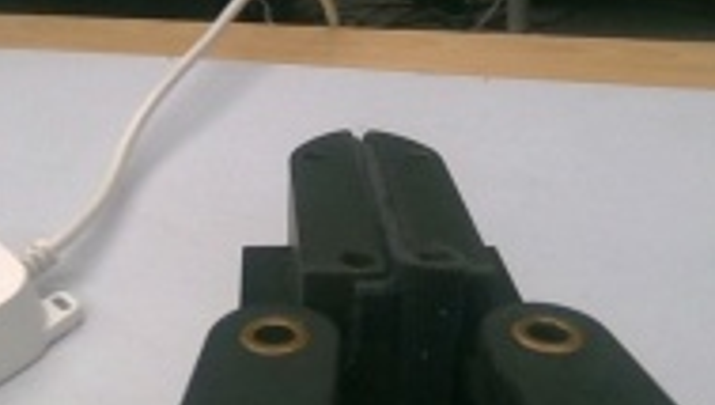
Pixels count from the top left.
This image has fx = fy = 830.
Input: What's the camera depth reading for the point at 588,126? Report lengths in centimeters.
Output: 40.7 centimeters
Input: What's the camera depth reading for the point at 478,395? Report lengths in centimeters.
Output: 7.4 centimeters
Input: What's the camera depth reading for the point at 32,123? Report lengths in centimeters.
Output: 46.2 centimeters
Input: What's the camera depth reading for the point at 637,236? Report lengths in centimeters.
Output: 33.7 centimeters
